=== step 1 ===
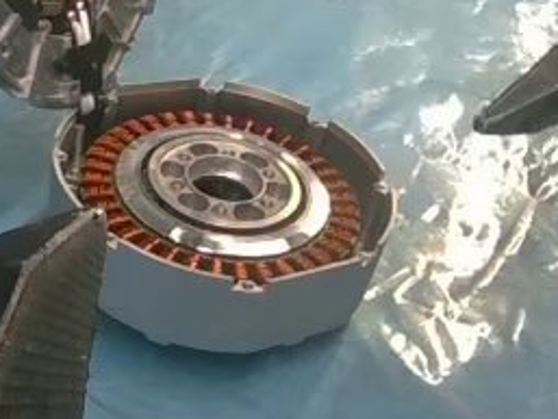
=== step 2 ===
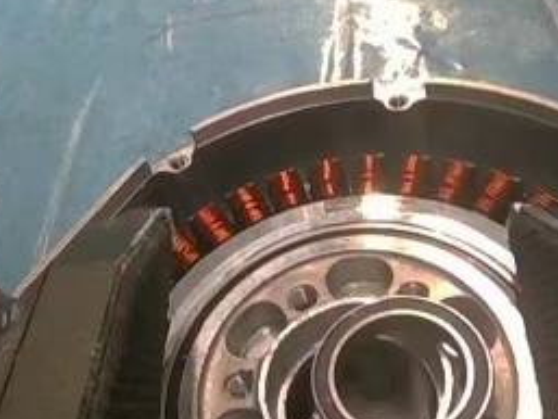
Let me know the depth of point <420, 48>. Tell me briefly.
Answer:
Roughly 18.3 cm from the viewpoint.
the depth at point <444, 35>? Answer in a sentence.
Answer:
Its depth is about 18.4 cm.
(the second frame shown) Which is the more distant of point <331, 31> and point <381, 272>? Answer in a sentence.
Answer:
It's point <331, 31>.
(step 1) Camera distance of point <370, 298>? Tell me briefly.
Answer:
25.2 cm, roughly.
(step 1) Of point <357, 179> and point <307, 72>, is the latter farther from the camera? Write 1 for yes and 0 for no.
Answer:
1
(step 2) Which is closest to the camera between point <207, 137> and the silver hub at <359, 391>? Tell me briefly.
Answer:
Looks like the silver hub at <359, 391>.
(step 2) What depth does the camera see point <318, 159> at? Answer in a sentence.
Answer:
Point <318, 159> sits about 12.8 cm away.
